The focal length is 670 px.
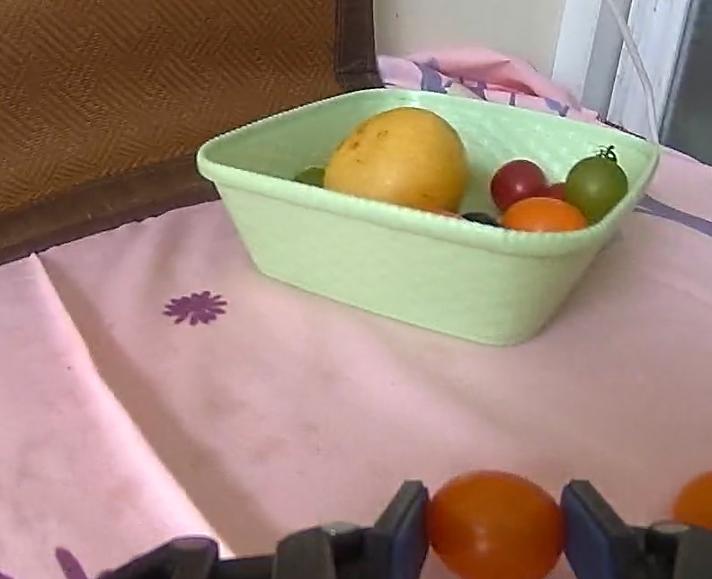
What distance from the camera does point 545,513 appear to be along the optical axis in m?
0.133

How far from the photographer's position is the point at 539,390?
22.1cm

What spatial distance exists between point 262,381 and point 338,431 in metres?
0.036

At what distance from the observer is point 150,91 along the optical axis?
412 mm

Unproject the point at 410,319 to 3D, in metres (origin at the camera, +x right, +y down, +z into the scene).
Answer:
(0.021, 0.011, 0.254)

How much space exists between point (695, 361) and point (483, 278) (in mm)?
97

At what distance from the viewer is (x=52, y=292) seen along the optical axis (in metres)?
0.265

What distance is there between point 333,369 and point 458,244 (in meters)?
0.061

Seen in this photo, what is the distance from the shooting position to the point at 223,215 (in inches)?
13.79

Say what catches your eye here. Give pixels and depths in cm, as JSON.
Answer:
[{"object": "orange cherry tomato", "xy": [498, 529], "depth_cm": 13.1}, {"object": "yellow mango", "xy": [396, 158], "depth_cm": 26.4}, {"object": "green basket", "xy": [453, 272], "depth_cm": 22.4}]

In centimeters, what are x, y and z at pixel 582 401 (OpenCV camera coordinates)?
(7.7, 3.8, 21.7)

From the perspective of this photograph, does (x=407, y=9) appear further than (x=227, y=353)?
Yes

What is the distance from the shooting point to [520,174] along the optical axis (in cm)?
32.9

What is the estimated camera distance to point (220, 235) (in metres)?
0.328

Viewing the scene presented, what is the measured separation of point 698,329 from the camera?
0.846 feet

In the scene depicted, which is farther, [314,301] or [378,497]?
[314,301]

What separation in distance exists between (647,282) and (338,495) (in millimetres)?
190

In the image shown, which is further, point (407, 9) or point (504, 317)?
point (407, 9)
